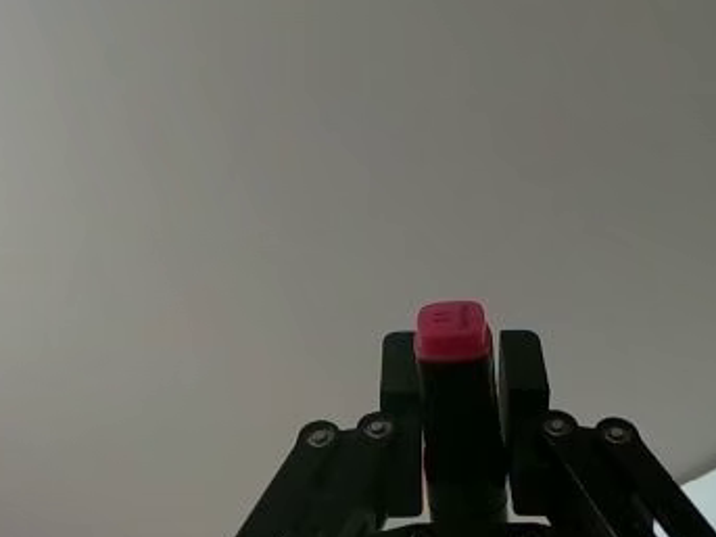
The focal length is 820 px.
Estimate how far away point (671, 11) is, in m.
0.34
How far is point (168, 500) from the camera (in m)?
0.72
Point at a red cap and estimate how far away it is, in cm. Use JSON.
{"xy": [449, 331], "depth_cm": 14.9}
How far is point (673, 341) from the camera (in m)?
0.44
